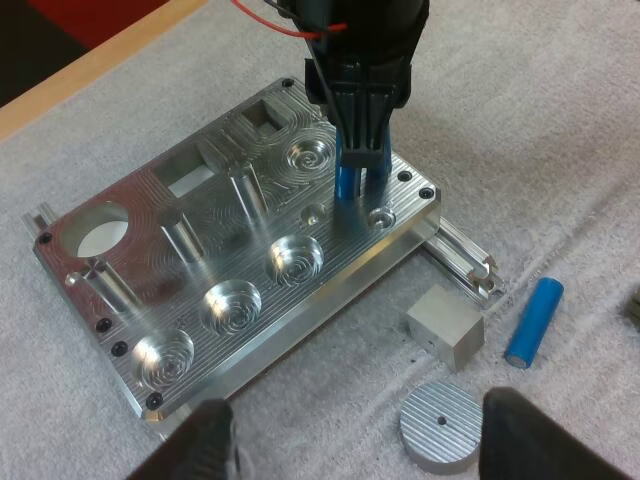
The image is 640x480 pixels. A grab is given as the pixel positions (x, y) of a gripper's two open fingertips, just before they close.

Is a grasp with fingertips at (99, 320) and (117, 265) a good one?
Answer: Yes

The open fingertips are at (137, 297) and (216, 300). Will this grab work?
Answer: No

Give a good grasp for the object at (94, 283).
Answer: [[90, 311], [139, 273]]

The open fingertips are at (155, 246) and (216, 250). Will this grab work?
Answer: Yes

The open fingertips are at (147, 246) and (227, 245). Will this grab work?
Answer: Yes

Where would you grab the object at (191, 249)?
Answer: [[160, 258], [211, 229]]

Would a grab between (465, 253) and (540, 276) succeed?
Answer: No

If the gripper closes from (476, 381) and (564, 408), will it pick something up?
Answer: No

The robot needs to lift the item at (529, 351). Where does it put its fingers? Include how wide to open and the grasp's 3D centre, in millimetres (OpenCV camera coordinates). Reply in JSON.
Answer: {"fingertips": [[506, 312], [562, 336]], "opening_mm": 39, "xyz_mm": [138, 50, 417]}

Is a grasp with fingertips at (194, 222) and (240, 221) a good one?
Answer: No

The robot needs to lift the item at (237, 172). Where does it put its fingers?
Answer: [[245, 228], [255, 169]]

